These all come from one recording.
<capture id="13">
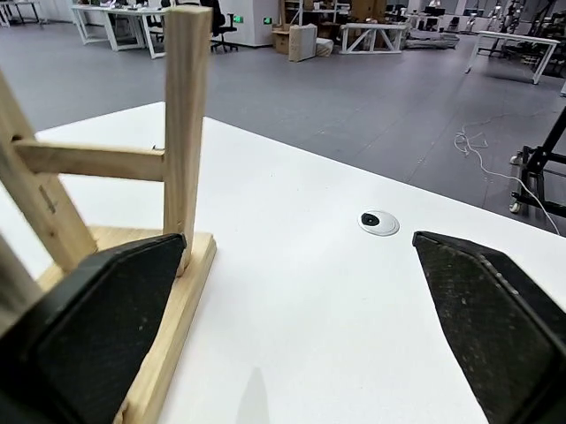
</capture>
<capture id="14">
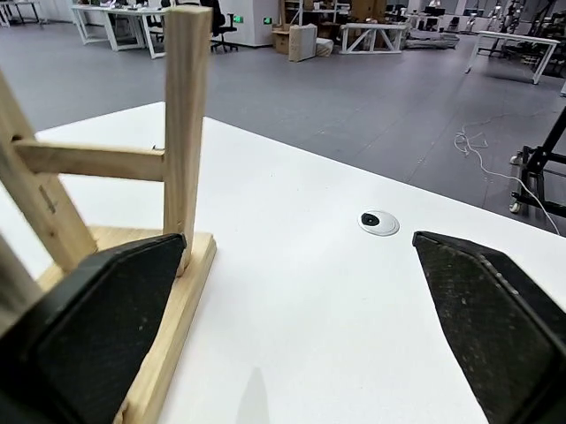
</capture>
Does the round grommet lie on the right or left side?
Right

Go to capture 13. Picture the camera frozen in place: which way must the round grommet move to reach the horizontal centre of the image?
Left

